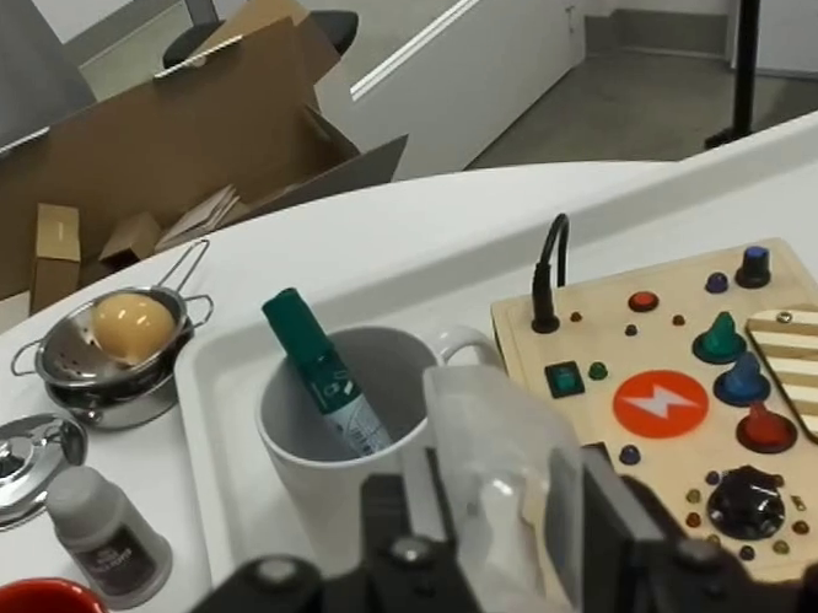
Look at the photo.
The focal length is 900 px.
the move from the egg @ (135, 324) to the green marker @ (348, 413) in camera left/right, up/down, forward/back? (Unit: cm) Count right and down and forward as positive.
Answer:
12.8, 5.4, -17.4
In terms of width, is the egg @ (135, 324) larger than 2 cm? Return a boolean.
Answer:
True
